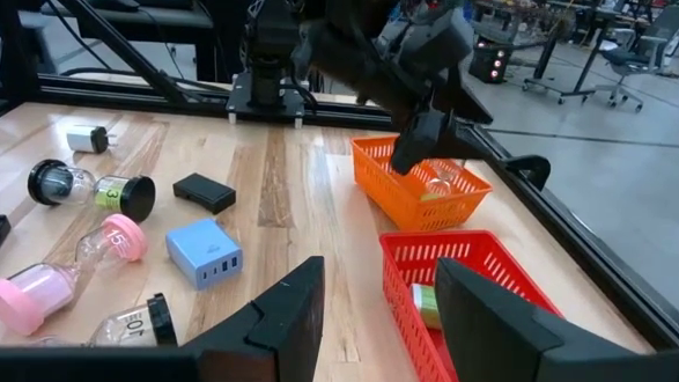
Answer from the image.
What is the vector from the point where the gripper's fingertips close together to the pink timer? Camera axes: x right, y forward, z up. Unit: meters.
(-0.224, 0.137, -0.041)
